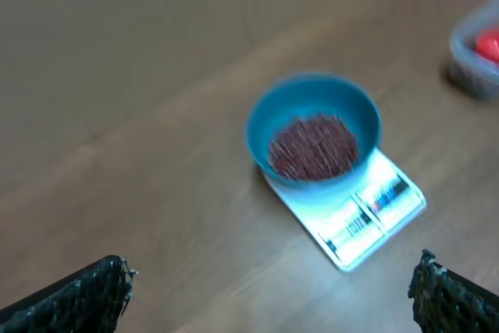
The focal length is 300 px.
Work out how far the gripper fingertips are from the white scale at 352,212. Answer in mm. about 330 millimeters
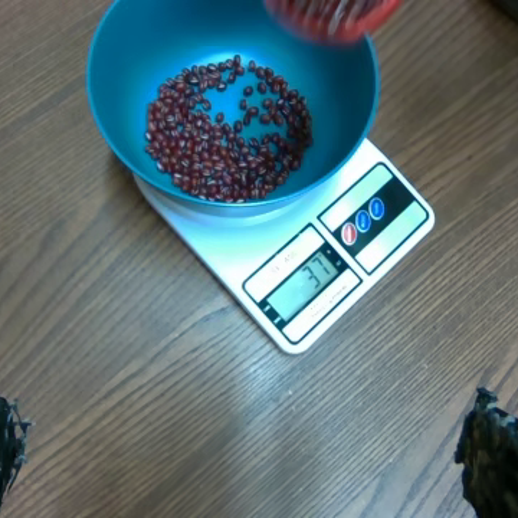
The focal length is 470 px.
Work out how far the gripper fingertips are from the white scale at 298,258. Answer in mm. about 234 millimeters
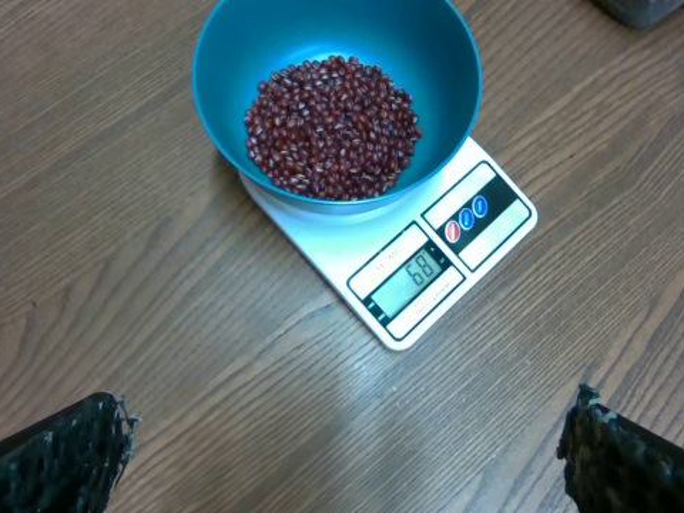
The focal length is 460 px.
Work out how far the gripper fingertips are from the bowl at 409,36. Answer in mm. about 290 millimeters
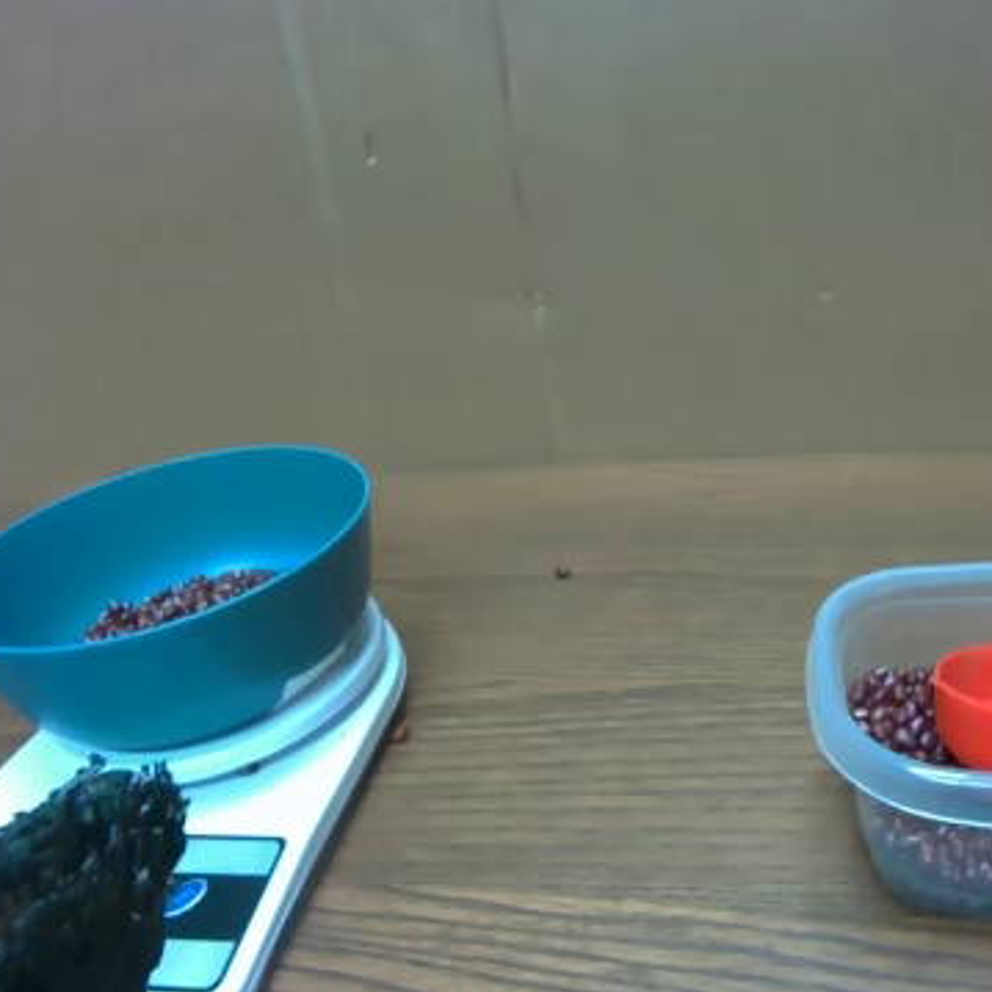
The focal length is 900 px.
Work out how far the gripper fingertips are from the blue bowl at 214,512. Answer in mm. about 404 millimeters
